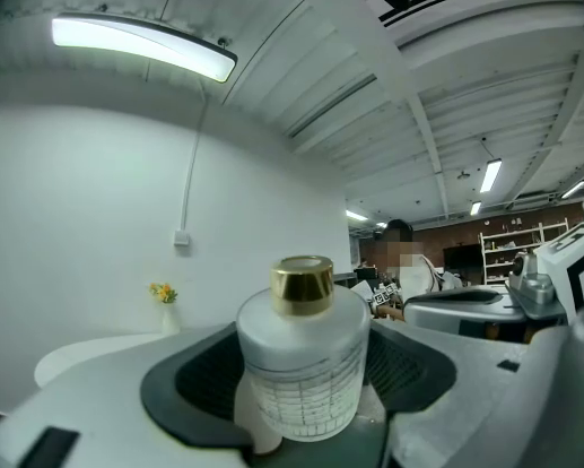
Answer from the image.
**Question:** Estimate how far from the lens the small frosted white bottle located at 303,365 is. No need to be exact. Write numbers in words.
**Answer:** Six centimetres.

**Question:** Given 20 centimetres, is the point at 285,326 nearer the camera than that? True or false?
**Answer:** True.

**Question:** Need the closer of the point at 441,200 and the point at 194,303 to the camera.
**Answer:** The point at 194,303.

